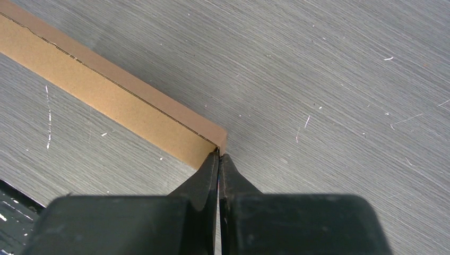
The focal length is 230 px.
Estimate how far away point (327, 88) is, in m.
0.294
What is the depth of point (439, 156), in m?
0.292
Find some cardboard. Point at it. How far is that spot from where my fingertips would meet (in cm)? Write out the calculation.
Where the fingertips would meet: pixel (217, 158), depth ≈ 14.9 cm
Cardboard: pixel (161, 120), depth ≈ 14.9 cm
Forward = object depth − fingertip depth = 14.9 − 14.9 = 0.0 cm
Right of the fingertips ≈ -3.6 cm
Down from the fingertips ≈ -2.4 cm
Distance = √(forward² + right² + down²) = √(0.0² + (-3.6)² + (-2.4)²) = 4.3 cm
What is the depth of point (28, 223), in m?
0.281
